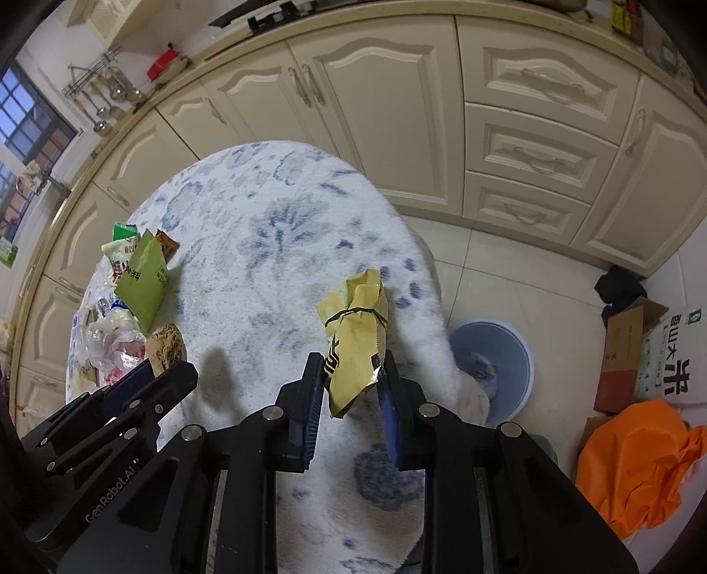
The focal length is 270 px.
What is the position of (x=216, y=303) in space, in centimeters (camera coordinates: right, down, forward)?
(-10.0, 1.0, 19.4)

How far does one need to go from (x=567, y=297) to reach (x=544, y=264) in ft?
0.48

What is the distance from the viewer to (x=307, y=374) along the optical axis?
0.327 ft

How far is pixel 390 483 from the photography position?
0.11 m

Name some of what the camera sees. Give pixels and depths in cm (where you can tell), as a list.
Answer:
- orange cloth (636, 459)
- crumpled yellow wrapper (356, 340): 10.7 cm
- cardboard box (628, 349)
- blue trash bin (504, 367): 62.5 cm
- rice bag (676, 358)

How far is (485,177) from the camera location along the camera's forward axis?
0.65m

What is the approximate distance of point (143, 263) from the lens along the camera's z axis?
0.626ft

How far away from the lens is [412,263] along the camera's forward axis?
15.8cm

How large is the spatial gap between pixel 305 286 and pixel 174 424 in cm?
15.2

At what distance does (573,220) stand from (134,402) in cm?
95.7

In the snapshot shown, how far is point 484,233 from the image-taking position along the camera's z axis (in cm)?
89.6

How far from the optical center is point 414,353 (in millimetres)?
137

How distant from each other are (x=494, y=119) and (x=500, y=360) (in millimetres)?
606

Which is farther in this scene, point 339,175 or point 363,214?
point 339,175

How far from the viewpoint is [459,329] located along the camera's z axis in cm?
56.3

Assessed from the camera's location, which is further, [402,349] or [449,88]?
[449,88]

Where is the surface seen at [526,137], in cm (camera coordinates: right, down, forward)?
(41.9, -35.9, 46.4)

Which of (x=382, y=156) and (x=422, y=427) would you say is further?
(x=382, y=156)
